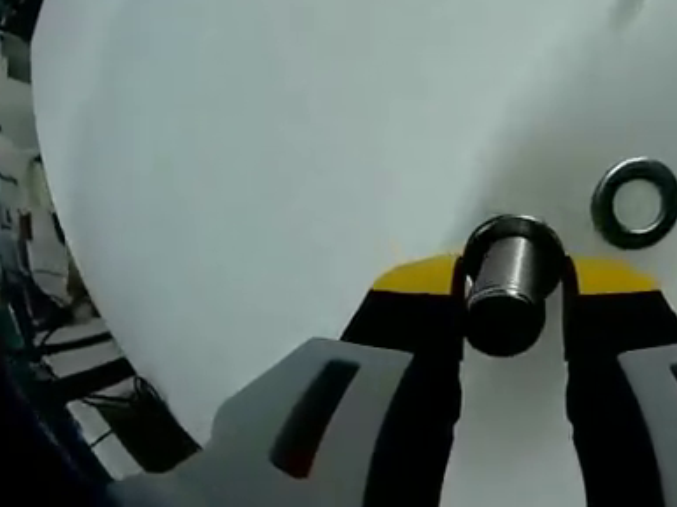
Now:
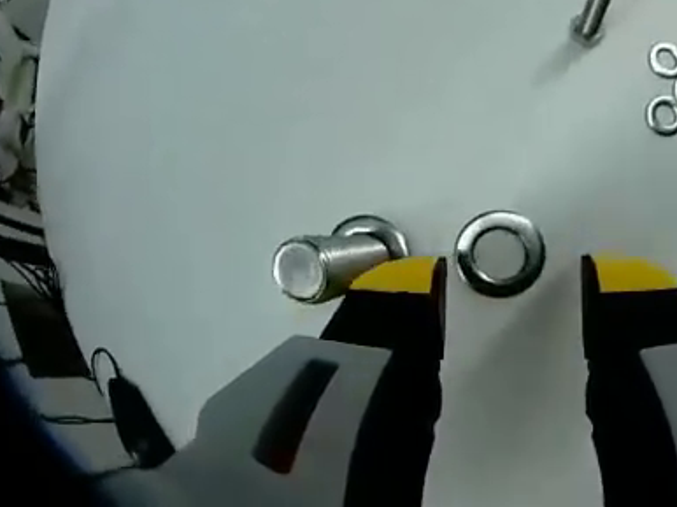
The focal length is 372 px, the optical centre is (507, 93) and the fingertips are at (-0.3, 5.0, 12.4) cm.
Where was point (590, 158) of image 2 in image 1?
out of view
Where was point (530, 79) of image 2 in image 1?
[607, 11]
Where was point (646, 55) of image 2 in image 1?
out of view
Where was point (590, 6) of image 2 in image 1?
out of view
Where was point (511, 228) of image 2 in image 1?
[642, 173]
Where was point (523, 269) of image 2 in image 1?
[660, 214]
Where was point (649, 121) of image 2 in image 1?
out of view
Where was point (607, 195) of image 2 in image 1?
out of view
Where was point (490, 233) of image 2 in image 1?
[623, 184]
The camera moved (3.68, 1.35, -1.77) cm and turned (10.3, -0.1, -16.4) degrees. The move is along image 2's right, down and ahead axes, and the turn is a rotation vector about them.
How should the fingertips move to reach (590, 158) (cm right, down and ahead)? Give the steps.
In image 1: out of view, so can't triangulate
Depth by eye: about 15.5 cm
Right of the camera = (x - centre x) * depth / focal length = (590 - 507) * 15.5 / 372 = 3.5 cm
Down from the camera = (y - centre y) * depth / focal length = (158 - 93) * 15.5 / 372 = 2.7 cm
From the fingertips = (right, down, depth) - fingertips = (3.5, 2.7, 15.5) - (-0.3, 5.0, 12.4) = (3.8, -2.3, 3.1) cm
Between the fingers? no
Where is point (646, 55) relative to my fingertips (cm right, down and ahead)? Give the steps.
In image 1: out of view, so can't triangulate
Depth by eye: about 17.3 cm
Right of the camera: about 6.8 cm
Down from the camera: about -1.9 cm
From the fingertips = (right, down, depth) - fingertips = (6.8, -1.9, 17.3) - (-0.3, 5.0, 12.4) = (7.1, -6.9, 4.9) cm
Between the fingers? no
